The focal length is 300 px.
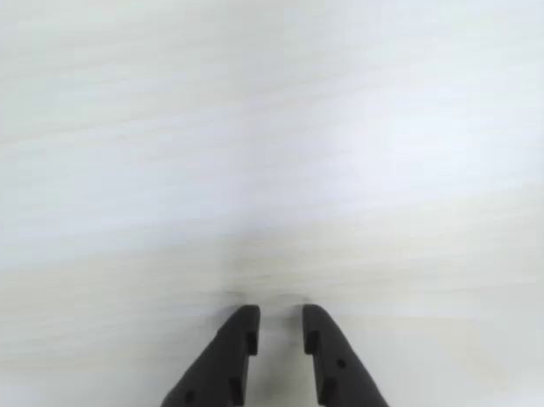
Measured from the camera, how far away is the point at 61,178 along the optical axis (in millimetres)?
131

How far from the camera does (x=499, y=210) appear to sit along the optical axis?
0.429 feet

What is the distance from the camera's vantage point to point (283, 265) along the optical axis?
13.0 centimetres

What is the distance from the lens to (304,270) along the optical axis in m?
0.129

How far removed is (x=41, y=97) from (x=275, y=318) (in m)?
0.145

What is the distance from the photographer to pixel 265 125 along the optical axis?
133 millimetres

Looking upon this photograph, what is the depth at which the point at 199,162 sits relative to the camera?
0.132m

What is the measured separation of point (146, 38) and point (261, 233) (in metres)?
0.099

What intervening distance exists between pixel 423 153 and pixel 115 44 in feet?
0.463

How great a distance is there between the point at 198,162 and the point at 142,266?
5.3 centimetres

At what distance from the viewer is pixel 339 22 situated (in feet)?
0.444

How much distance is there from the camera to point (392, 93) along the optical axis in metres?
0.134

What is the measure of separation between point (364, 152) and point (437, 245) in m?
0.049

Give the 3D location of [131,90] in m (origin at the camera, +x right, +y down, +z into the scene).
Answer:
(-0.062, -0.050, 0.134)

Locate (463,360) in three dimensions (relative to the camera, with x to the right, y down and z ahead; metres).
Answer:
(0.078, 0.065, 0.128)

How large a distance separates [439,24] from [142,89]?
0.419 ft

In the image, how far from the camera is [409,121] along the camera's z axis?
13.3 cm

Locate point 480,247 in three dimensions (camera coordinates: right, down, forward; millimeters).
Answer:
(84, 18, 130)
